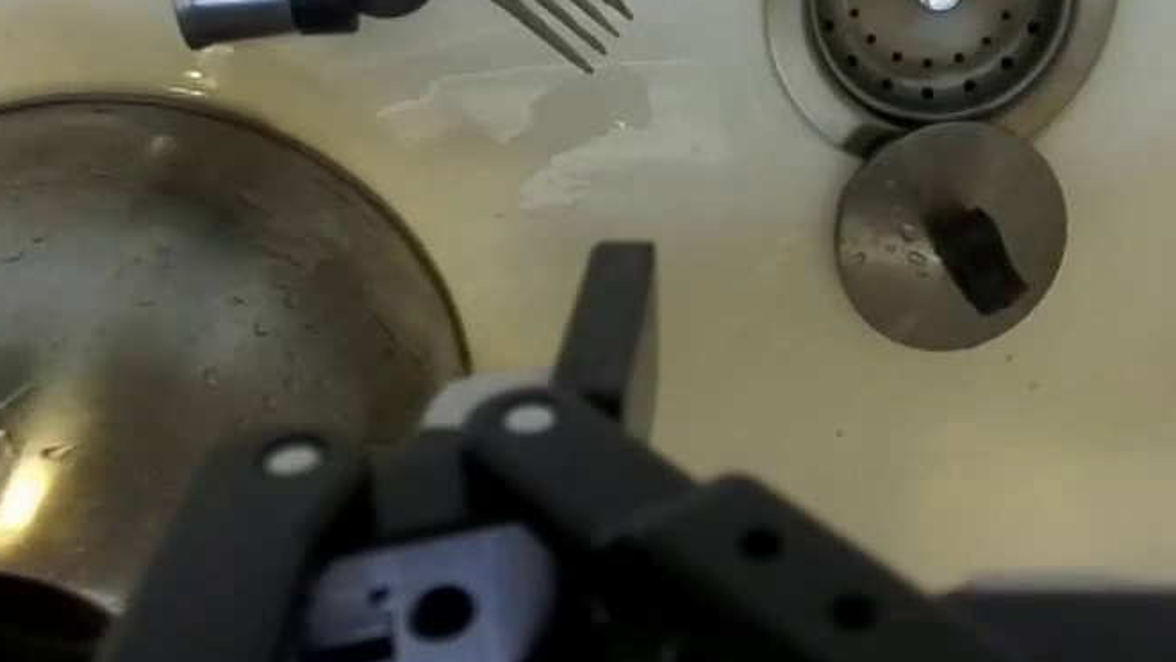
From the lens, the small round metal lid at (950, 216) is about 15.8 in away.
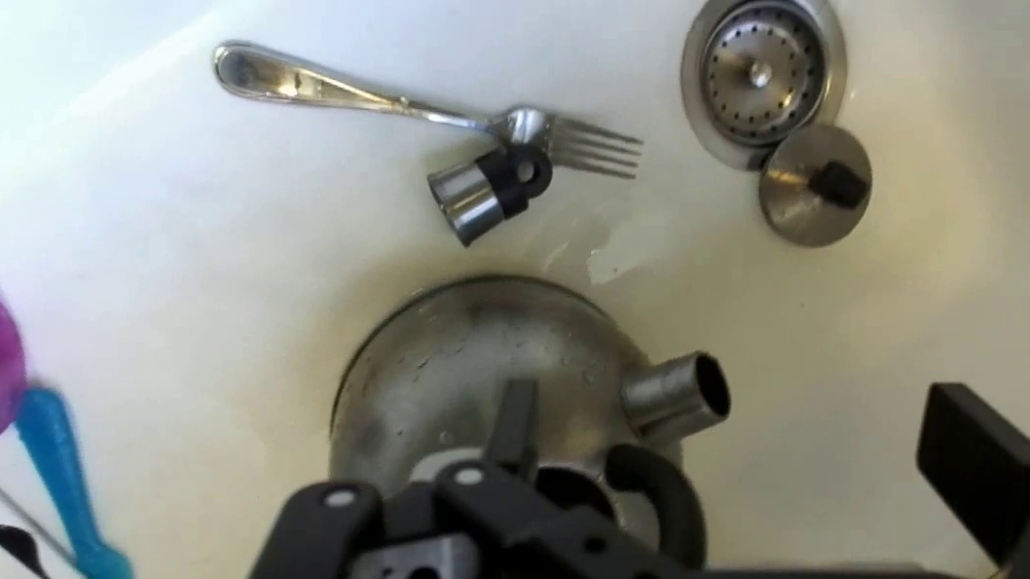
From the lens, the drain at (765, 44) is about 16.6 in away.
